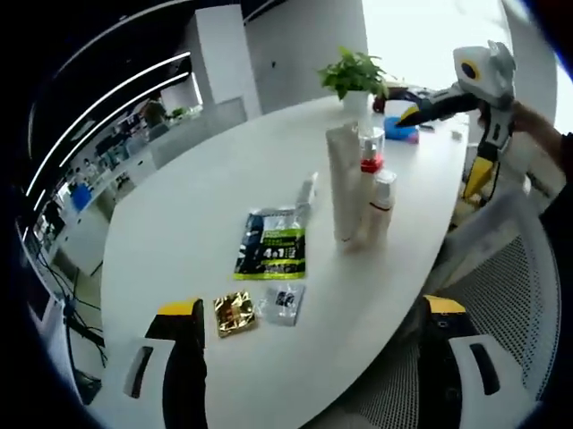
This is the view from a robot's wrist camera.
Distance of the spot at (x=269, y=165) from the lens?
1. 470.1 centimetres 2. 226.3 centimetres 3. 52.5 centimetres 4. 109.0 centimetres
3
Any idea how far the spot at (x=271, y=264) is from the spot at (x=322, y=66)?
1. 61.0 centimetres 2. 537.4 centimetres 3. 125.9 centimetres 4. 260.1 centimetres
4
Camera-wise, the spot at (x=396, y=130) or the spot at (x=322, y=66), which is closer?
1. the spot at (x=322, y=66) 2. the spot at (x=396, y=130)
2
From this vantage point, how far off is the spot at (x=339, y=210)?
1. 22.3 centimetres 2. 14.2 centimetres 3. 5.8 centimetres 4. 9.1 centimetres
1
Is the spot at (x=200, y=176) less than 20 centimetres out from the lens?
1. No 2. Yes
1
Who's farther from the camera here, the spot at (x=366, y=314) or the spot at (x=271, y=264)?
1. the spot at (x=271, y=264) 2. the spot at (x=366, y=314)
1
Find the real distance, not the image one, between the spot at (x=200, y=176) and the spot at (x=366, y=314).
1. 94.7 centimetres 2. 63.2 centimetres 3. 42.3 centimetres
2
